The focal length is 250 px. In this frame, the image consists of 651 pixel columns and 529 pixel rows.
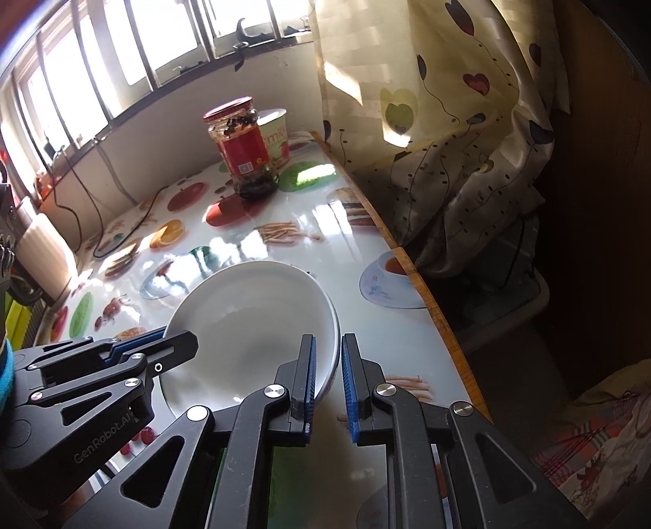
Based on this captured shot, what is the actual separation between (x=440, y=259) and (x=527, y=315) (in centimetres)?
32.2

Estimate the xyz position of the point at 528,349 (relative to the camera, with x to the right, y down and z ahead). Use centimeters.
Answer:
(54.7, 19.6, 48.6)

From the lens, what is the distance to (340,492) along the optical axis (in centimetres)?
11.0

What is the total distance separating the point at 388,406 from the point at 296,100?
55.0 cm

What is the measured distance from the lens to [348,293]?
198 millimetres

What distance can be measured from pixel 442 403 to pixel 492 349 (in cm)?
53.8

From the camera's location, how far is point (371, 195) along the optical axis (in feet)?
1.449

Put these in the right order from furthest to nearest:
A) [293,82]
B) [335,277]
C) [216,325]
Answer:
1. [293,82]
2. [335,277]
3. [216,325]

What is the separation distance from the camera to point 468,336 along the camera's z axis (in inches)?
18.54

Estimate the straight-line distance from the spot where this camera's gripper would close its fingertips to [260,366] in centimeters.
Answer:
5.8

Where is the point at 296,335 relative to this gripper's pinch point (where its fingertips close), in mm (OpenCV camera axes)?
(-18, -1, 18)

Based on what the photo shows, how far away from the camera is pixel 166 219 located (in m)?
0.359

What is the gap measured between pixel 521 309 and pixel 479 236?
285 millimetres

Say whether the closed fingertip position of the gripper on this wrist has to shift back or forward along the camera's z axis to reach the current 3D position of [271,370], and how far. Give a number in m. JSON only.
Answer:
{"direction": "forward", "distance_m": 0.027}

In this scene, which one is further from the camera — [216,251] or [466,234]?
[466,234]

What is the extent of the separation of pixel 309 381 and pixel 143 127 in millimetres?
609

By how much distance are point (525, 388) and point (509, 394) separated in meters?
0.058

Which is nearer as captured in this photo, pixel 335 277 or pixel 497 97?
pixel 335 277

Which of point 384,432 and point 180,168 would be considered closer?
point 384,432

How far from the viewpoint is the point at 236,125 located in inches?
9.38

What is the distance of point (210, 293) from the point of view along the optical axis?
15.4 cm

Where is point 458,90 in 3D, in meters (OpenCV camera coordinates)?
(0.219, -0.307, 0.282)

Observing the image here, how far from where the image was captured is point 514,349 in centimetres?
50.2

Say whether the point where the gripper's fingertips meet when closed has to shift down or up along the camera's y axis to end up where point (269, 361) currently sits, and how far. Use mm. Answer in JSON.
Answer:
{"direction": "down", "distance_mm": 20}

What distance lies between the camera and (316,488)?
114mm

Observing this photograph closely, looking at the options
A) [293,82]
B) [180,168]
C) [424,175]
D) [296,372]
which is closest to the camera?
[296,372]

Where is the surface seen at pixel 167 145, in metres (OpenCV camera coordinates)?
(-0.351, -0.292, 0.421)
